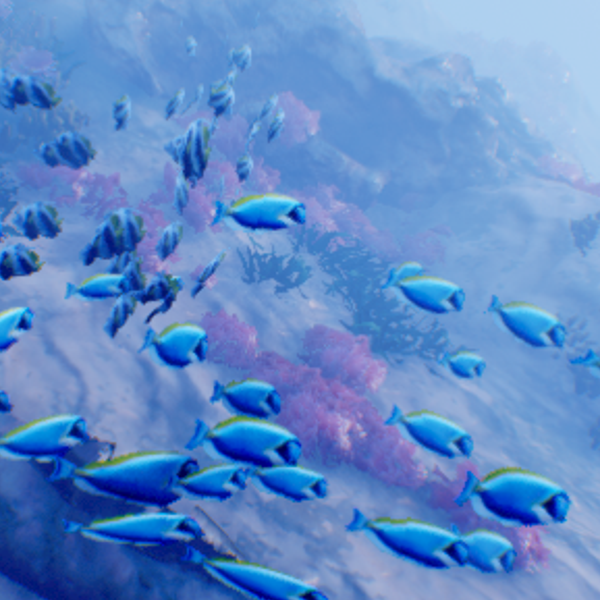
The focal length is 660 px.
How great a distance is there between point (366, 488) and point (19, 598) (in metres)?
4.46

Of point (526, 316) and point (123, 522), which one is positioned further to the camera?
point (526, 316)

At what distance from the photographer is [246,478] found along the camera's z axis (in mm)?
8489

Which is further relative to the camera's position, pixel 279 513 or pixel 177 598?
pixel 279 513

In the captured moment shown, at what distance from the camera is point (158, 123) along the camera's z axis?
47.8 feet

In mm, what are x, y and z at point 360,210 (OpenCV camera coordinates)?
(1454, -2297, 16785)

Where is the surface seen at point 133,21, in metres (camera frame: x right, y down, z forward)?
(-4.04, -6.73, 15.33)

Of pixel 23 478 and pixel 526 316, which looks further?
pixel 526 316

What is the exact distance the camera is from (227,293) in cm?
1208

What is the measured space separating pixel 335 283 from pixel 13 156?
22.2 ft

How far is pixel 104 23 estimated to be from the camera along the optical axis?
15.2 metres

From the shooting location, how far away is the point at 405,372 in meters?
12.7

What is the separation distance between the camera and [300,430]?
29.6ft

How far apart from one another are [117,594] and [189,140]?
4.24 meters

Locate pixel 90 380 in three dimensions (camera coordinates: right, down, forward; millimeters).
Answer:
(-2879, 1079, 8927)

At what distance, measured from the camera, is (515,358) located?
48.1 ft

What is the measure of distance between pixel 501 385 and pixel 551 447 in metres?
1.78

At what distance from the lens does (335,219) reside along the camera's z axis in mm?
15694

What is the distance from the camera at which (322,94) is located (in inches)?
673

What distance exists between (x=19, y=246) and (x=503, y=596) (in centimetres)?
645

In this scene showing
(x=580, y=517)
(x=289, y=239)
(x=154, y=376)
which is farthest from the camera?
(x=289, y=239)

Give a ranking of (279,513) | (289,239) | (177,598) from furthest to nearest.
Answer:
(289,239)
(279,513)
(177,598)

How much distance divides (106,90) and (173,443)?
30.3 feet
